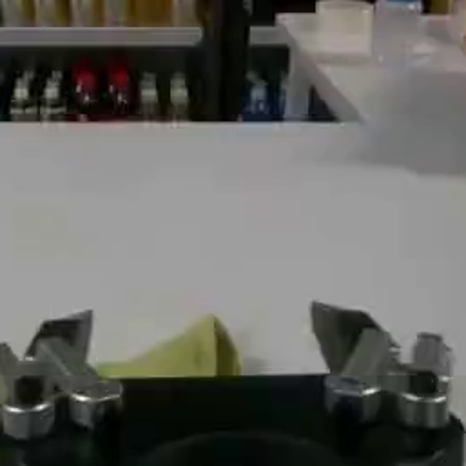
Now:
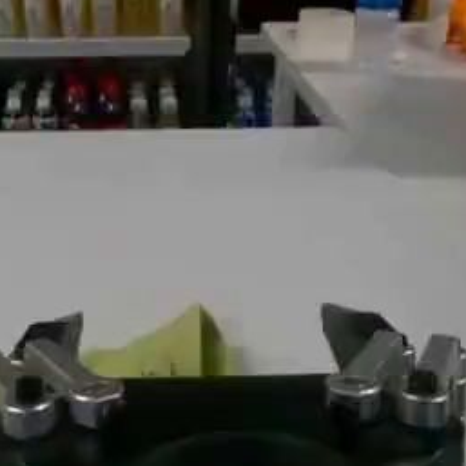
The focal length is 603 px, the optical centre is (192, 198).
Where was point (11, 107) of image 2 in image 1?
[19, 97]
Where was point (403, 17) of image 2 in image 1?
[425, 9]
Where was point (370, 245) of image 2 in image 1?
[395, 250]
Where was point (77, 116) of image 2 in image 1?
[85, 108]
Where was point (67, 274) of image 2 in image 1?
[71, 277]
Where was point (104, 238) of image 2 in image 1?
[110, 238]
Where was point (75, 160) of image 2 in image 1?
[81, 153]
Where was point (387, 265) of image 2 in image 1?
[413, 273]
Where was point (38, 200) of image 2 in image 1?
[42, 195]
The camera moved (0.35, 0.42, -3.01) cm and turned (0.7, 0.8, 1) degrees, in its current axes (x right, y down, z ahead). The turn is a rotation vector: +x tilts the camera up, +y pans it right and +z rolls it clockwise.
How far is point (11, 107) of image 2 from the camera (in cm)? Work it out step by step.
Match in image 1: (19, 97)
Lens distortion: small
Without the rotation = (19, 97) rotated by (-0.7, -0.8, -1) degrees = (9, 107)
Parallax in x = 9 - 11 = -2 px, too small to triangulate
Estimated depth ≈ 137.3 cm
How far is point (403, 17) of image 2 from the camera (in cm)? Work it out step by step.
Match in image 1: (425, 9)
Lens distortion: small
Without the rotation = (425, 9) rotated by (-0.7, -0.8, -1) degrees = (411, 14)
Parallax in x = 411 - 403 = 8 px, too small to triangulate
Estimated depth ≈ 140.8 cm
